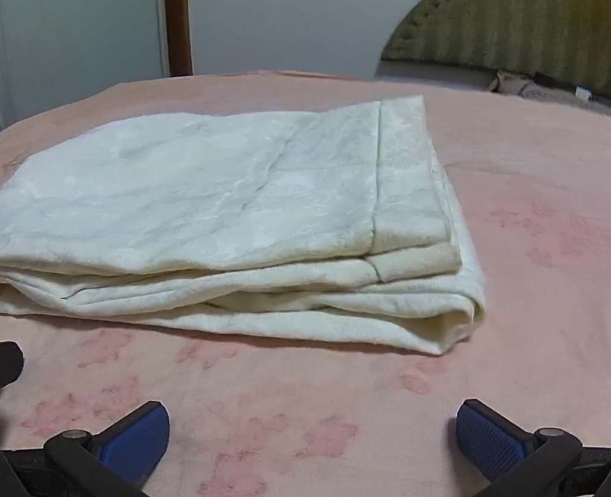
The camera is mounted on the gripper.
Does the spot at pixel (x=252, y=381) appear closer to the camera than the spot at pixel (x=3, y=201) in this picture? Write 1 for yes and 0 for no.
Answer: 1
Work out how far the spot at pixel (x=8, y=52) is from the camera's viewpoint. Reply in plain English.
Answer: Roughly 0.798 m from the viewpoint.
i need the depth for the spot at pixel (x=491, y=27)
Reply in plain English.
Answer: About 1.130 m.
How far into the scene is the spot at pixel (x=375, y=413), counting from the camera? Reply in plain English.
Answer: The spot at pixel (x=375, y=413) sits about 0.165 m away.
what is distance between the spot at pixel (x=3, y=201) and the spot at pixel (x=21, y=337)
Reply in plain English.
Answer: My estimate is 0.101 m.
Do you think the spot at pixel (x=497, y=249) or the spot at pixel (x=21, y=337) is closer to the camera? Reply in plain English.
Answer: The spot at pixel (x=21, y=337), it seems.
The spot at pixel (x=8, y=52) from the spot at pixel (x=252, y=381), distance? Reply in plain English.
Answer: approx 1.048 m
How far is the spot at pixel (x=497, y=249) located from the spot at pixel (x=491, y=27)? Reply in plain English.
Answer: About 1.182 m apart.
